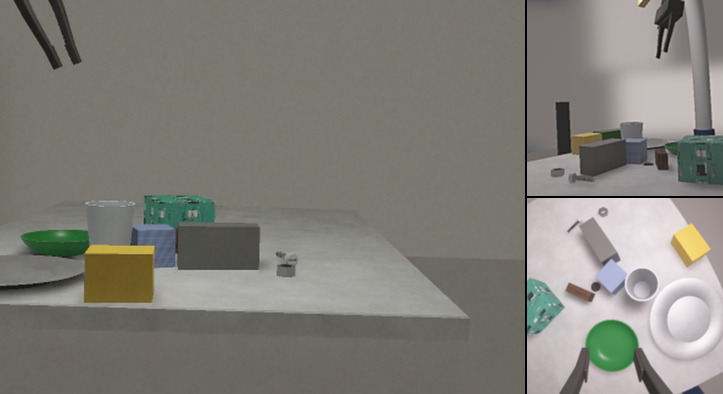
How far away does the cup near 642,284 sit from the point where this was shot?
I'd say 43.5 cm.
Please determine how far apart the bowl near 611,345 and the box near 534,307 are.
About 20.9 cm, straight-line.
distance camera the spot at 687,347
Its depth is about 40.5 cm.
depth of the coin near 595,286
It's about 44.9 cm away.
